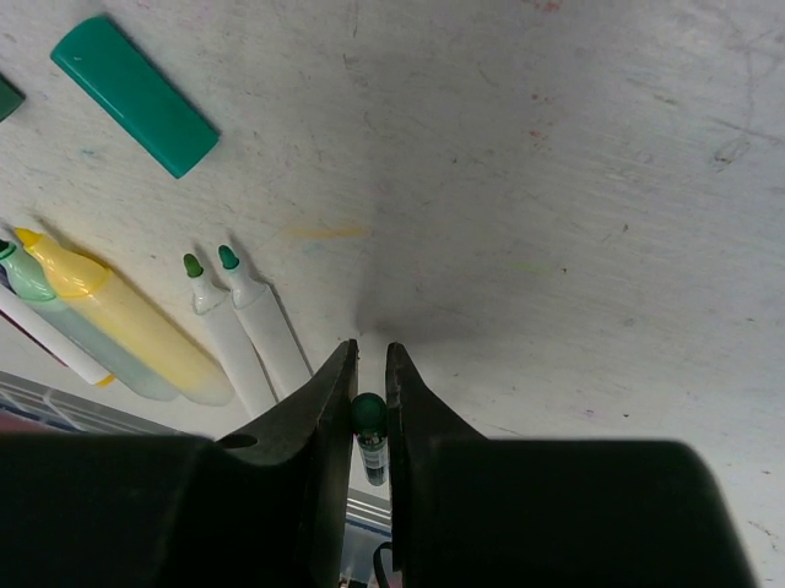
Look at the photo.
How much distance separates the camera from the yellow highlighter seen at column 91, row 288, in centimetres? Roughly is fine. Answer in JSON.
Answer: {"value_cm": 16}
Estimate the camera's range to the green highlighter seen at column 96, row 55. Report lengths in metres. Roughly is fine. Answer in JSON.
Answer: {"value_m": 0.09}
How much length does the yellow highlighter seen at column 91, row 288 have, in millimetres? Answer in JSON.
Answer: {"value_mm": 102}
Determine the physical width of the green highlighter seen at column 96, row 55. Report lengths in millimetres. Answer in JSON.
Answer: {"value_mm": 13}
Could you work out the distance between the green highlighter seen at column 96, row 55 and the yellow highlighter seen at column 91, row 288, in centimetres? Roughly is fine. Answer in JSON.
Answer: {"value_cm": 9}
